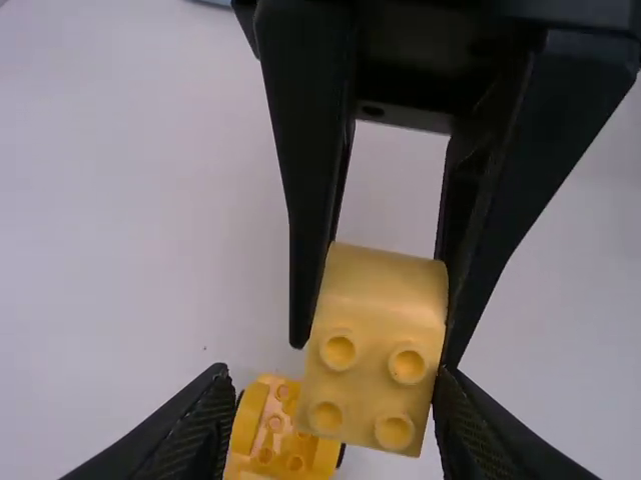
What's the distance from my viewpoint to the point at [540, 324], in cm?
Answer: About 26.8 cm
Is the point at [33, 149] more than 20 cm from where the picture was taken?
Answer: Yes
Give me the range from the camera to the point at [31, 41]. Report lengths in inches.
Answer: About 14.1 in
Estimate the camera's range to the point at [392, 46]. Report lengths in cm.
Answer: About 9.1 cm
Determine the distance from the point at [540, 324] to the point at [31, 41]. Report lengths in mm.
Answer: About 495 mm
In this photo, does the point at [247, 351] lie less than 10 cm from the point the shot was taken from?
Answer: No
